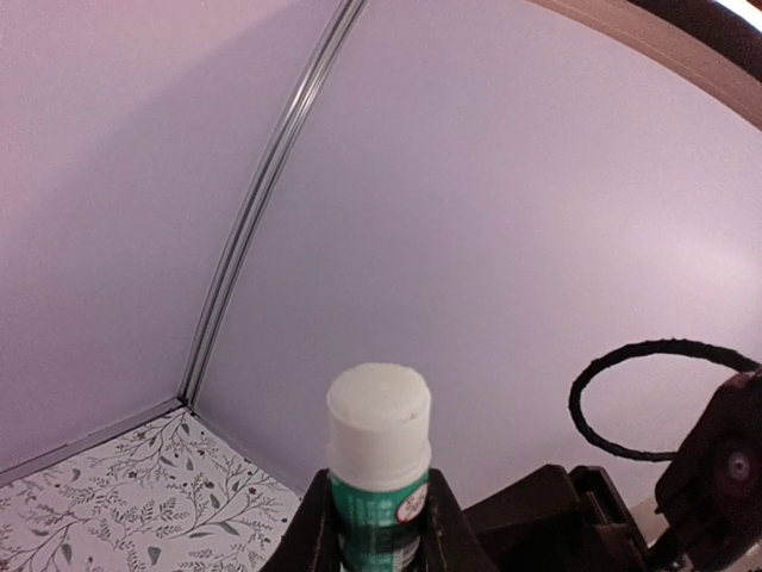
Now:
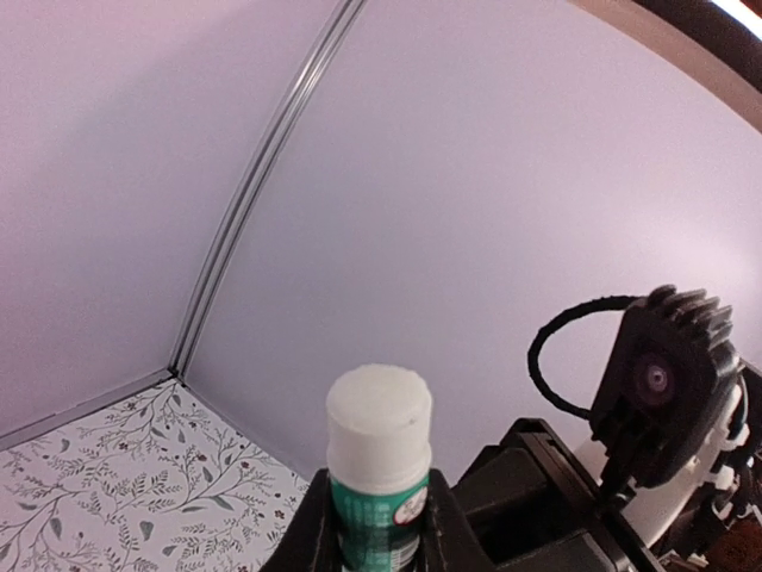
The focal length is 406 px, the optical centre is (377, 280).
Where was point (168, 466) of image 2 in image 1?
[176, 493]
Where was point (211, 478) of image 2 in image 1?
[218, 504]
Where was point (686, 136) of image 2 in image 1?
[683, 142]
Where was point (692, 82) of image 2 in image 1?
[686, 85]
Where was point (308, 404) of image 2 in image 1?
[314, 430]
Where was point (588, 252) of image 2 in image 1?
[587, 269]
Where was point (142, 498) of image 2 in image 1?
[150, 525]
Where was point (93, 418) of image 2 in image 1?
[103, 448]
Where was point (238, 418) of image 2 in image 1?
[247, 445]
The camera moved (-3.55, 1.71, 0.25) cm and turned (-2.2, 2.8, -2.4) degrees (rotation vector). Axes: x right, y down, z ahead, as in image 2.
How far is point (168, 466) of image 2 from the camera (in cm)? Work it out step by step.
In image 1: (176, 493)
Lens distortion: too large to triangulate
Depth by eye ≈ 50.2 cm
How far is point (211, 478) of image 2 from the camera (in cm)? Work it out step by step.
In image 1: (218, 504)
Lens distortion: too large to triangulate
Depth by eye ≈ 53.1 cm
